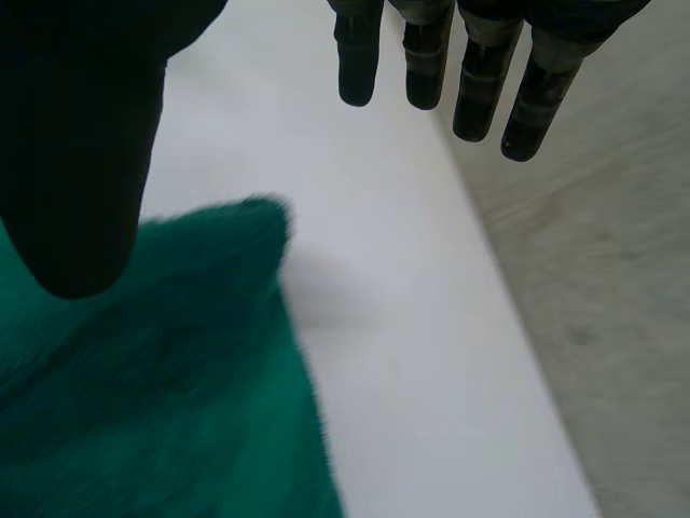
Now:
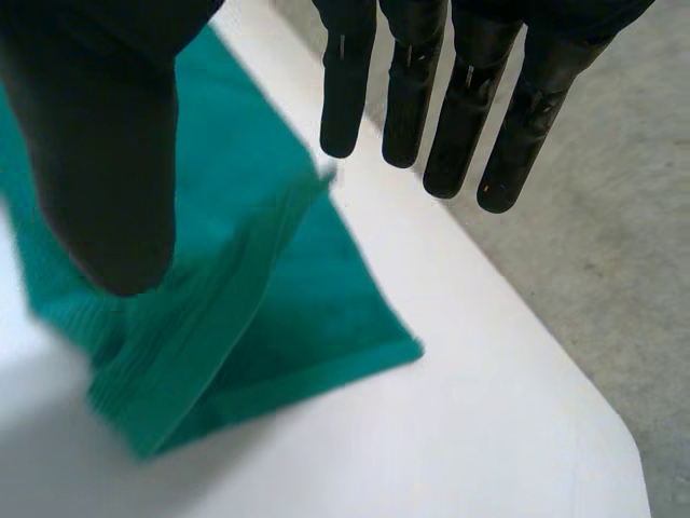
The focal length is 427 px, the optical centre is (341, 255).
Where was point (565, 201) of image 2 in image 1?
[683, 403]
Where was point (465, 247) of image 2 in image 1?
[538, 405]
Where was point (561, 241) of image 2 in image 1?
[662, 447]
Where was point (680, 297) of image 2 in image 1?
out of view
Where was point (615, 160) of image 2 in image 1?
out of view
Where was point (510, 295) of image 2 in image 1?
[576, 482]
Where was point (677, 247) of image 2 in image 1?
out of view
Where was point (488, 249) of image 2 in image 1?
[566, 416]
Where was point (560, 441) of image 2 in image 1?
out of view
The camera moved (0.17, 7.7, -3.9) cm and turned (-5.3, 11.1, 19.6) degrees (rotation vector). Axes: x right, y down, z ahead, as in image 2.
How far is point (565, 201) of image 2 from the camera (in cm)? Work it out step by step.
In image 1: (683, 403)
Lens distortion: small
Corrected for the turn = (683, 403) rotated by (5.3, -11.1, -19.6) degrees = (580, 253)
Shift in y = 253 − 201 = 52 px
Pixels from centre = 253 − 255 = -2 px
Depth = (focal length × move down − pixels from centre × move ahead) ÷ shift = (427 × 7.7 − (-2) × (-3.9)) ÷ 52 = (3287.9 − 7.8) ÷ 52 = 3280.1 ÷ 52 = 63.1 cm
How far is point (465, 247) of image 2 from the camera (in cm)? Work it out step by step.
In image 1: (538, 405)
Lens distortion: small
Corrected for the turn = (538, 405) rotated by (5.3, -11.1, -19.6) degrees = (471, 299)
Shift in y = 299 − 247 = 52 px
Pixels from centre = 299 − 255 = 44 px
Depth = (focal length × move down − pixels from centre × move ahead) ÷ shift = (427 × 7.7 − 44 × (-3.9)) ÷ 52 = (3287.9 − (-171.6)) ÷ 52 = 3459.5 ÷ 52 = 66.5 cm
